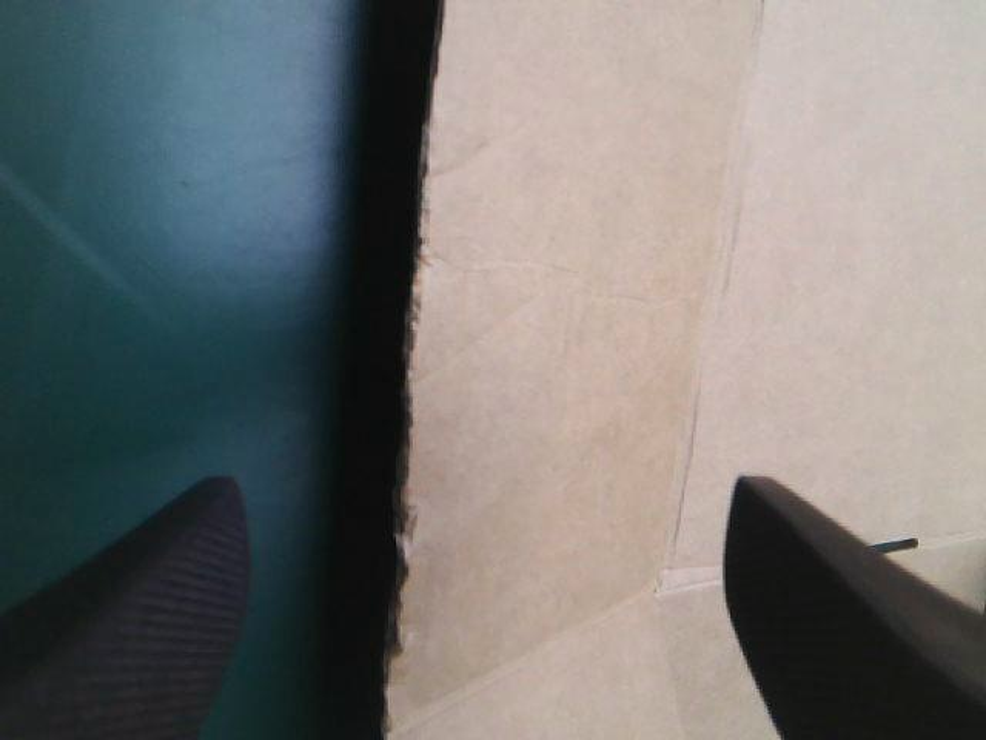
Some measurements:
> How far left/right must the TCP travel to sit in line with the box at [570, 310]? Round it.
Probably 2 centimeters to the right.
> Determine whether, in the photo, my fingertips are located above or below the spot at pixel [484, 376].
In the photo, the fingertips are below the spot at pixel [484, 376].
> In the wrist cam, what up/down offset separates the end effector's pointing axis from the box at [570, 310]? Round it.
Jog 1 centimeter up.
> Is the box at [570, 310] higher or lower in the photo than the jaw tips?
The box at [570, 310] is higher in the photo.
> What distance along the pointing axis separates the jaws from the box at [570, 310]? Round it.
8 centimeters more.
